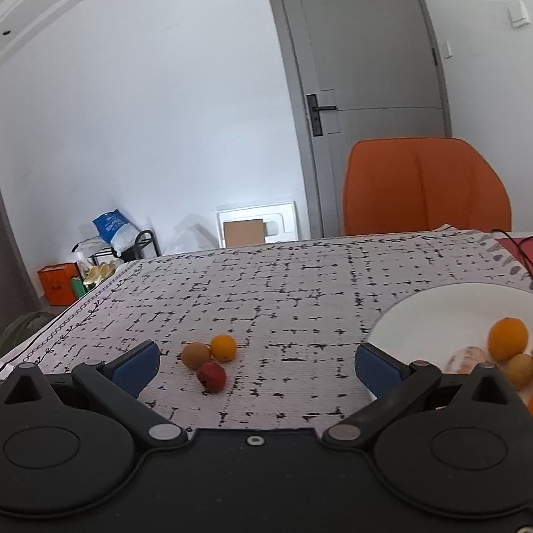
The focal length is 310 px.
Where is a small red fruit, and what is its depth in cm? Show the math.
Position in the image: (211, 374)
Opposite edges: (203, 364), (222, 389)
Size in the image = sqrt((222 - 203)^2 + (389 - 364)^2) = 31 px
True size ≈ 2.6 cm
Distance from the camera = focal length * true size / size in the image = 310 * 2.6 / 31 = 26.0 cm
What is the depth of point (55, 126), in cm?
172.7
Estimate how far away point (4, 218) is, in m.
1.927
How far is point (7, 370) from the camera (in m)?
0.289
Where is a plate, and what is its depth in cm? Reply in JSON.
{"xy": [446, 319], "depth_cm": 22.9}
